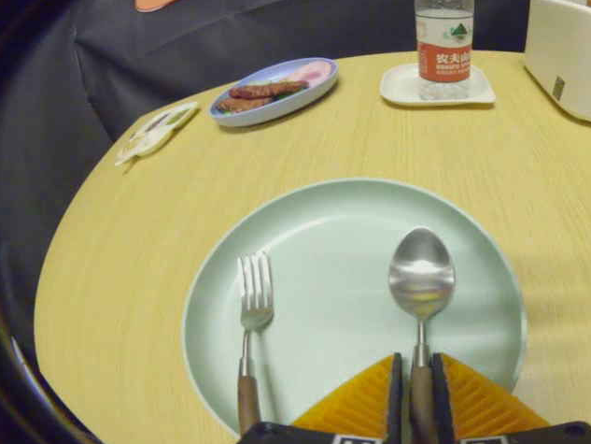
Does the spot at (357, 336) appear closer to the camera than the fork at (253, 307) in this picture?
yes

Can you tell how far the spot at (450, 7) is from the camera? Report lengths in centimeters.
18.9 cm

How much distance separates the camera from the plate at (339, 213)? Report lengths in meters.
0.216 m

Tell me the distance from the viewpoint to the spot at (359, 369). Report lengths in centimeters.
14.4 cm

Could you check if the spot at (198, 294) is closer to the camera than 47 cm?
yes

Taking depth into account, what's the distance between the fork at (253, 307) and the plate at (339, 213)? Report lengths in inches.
3.8 in

